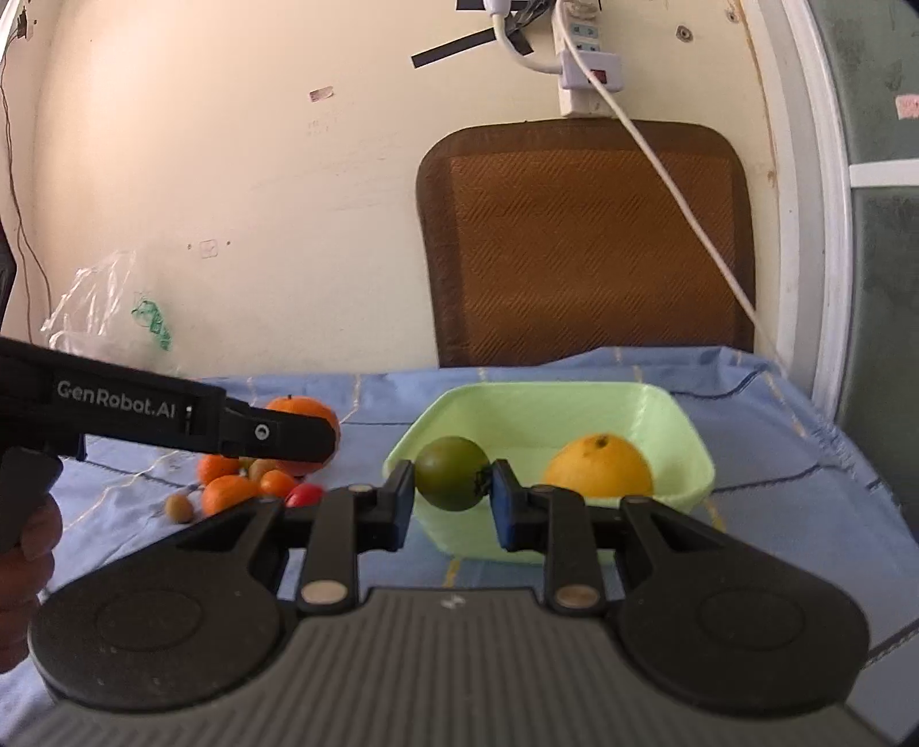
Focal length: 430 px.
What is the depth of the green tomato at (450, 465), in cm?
14.1
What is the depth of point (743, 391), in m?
0.364
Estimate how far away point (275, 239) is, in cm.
49.7
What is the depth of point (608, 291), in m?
0.435
